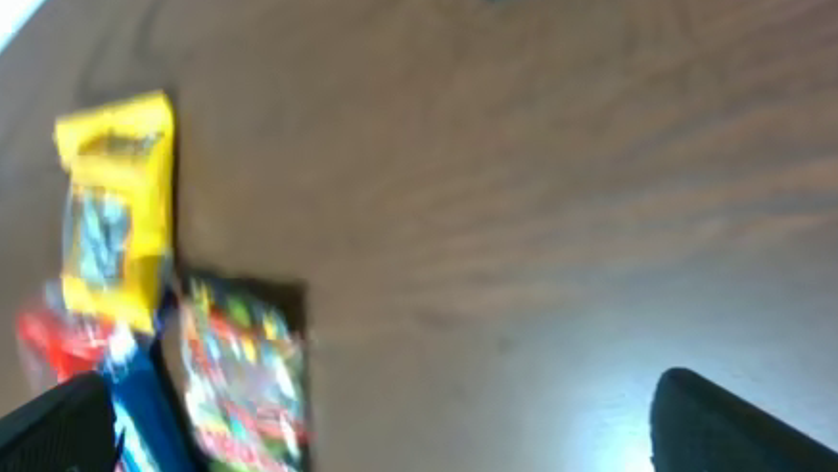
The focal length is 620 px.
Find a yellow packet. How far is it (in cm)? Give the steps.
Pixel: (114, 137)
Edges: (116, 104), (116, 321)
Apparent span = 321 - 104 = 217 px
Real span ≈ 15.6 cm
Distance from the camera = focal length × real span / apparent span = 620 × 15.6 / 217 = 44.6 cm
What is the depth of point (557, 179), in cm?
29.2
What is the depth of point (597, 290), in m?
0.287
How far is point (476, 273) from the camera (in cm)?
32.1
